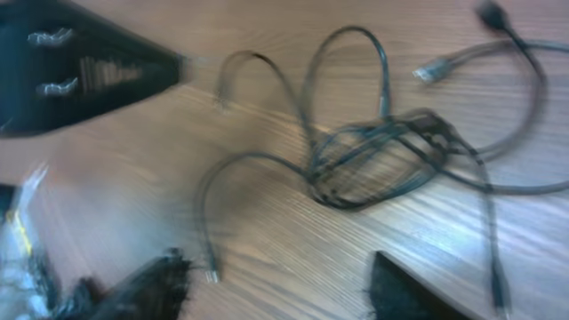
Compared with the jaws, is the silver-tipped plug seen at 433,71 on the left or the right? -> Right, judging by the image.
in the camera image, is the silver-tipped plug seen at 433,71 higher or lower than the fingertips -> In the camera image, the silver-tipped plug seen at 433,71 appears higher than the fingertips.
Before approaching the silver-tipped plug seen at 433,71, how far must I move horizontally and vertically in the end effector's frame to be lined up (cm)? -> It's 15.4cm to the right and 3.0cm up.
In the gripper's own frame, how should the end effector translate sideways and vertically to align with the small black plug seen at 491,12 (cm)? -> Go 20.4cm to the right and 8.5cm up.
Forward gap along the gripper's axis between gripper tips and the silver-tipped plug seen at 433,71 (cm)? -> Approx. 23.4cm.
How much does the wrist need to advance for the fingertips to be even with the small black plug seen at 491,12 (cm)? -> The small black plug seen at 491,12: 24.5cm.
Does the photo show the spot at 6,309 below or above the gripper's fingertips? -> The spot at 6,309 appears below the gripper's fingertips in the photo.
